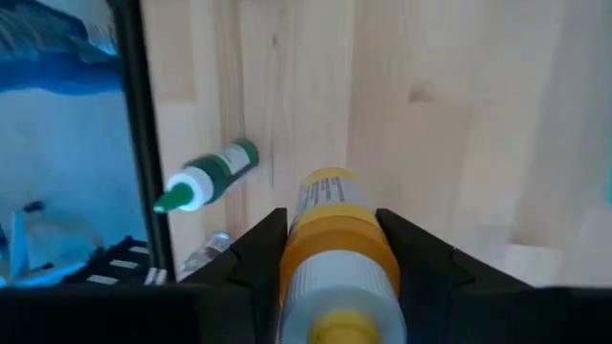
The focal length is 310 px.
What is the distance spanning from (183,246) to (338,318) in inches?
12.60

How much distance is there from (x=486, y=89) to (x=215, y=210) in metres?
0.27

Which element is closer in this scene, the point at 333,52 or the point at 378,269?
the point at 378,269

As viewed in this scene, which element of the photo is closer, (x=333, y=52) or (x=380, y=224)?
(x=380, y=224)

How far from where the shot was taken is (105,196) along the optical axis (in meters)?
1.40

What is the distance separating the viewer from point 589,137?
22.7 cm

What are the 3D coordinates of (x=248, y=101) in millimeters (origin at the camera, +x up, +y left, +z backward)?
(61, 50, -278)

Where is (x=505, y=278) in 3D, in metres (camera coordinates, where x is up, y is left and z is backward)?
(-0.022, -0.040, -0.061)

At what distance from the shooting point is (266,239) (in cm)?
8.0

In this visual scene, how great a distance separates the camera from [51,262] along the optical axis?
1.61m

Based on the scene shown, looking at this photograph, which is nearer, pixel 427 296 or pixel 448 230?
pixel 427 296

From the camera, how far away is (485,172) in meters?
0.25

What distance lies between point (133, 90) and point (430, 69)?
0.880 ft

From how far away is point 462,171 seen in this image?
254 millimetres

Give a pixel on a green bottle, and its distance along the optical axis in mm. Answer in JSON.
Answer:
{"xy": [210, 174], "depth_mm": 216}

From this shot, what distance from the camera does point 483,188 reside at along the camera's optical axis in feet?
0.83

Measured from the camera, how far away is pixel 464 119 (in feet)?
0.80

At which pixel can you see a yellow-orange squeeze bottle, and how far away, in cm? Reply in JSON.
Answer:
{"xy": [330, 225], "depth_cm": 8.4}

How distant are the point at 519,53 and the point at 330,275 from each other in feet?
0.79
